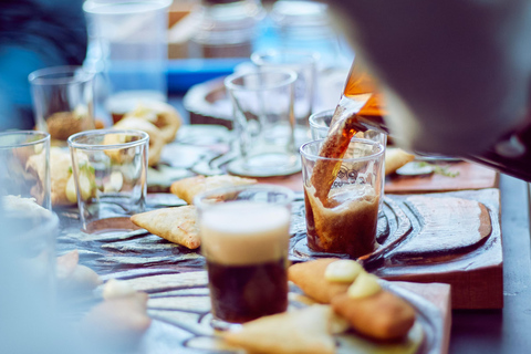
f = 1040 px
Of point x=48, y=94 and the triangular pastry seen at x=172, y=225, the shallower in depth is the triangular pastry seen at x=172, y=225.
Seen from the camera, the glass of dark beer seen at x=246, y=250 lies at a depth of 647 millimeters.
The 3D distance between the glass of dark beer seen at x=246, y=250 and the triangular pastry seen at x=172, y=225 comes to 178 millimeters.
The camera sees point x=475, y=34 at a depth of 553 millimeters.
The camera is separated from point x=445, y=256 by 766 millimeters.
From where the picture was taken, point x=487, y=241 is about 784 millimeters away.
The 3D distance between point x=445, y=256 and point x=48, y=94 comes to 490 millimeters.
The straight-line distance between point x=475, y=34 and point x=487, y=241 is 268 millimeters.
